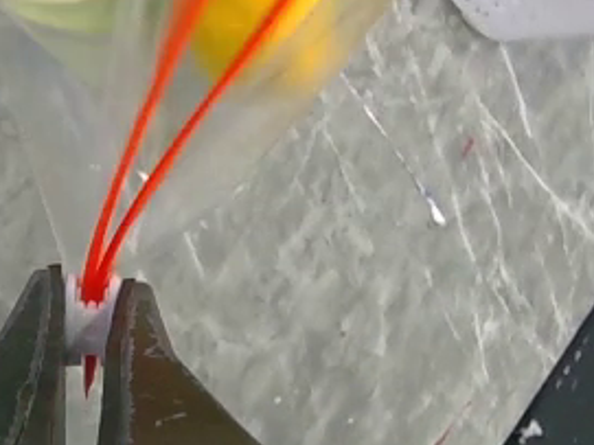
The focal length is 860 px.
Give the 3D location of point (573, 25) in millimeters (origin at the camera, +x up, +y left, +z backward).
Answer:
(104, -142, -480)

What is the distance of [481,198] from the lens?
51.8cm

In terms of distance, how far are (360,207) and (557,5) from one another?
0.14 meters

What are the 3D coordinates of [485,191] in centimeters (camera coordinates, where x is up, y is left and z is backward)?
(1.8, -10.6, -52.1)

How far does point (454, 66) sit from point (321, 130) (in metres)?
0.11

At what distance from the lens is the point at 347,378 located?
43.8 centimetres

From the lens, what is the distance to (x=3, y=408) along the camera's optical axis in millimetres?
85

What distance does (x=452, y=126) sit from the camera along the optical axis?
514 millimetres

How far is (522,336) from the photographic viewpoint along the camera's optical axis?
519 millimetres

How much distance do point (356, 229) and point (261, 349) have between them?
87 millimetres

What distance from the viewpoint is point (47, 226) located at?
0.35 m

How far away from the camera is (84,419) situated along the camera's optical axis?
8.5cm

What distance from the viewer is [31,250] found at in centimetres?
34.8

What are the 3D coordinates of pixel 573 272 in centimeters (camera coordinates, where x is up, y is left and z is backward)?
(-3.0, -16.2, -55.5)

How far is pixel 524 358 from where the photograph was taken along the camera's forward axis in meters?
0.52
